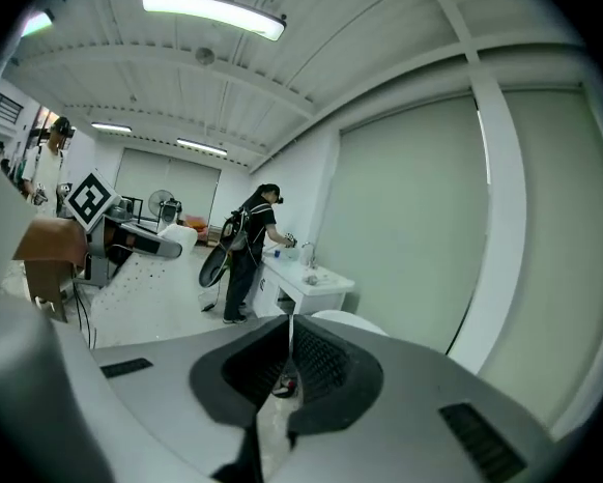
[request] the depth at the surface at column 348, row 209, in centimeters? Roughly is fine. Digits only.
[reply] 160
[request] Need the closer of the surface at column 403, row 278 and the surface at column 202, row 277 to the camera.
[reply] surface at column 403, row 278
[request] If I'm looking through this camera, how far away is the surface at column 253, row 231, in centimeters? Roughly is fine. Digits only.
[reply] 143
[request] Along the viewing direction, how far away is the surface at column 357, row 275, in centimeters? Roughly is fine. Digits only.
[reply] 138
[request] Which is the closer of the two, the surface at column 390, row 113 or the surface at column 420, row 155?
[reply] surface at column 420, row 155
[request] What distance separates the surface at column 403, row 278 from the surface at column 253, row 231, in centimeters? Roughly is fine. Digits only.
[reply] 133
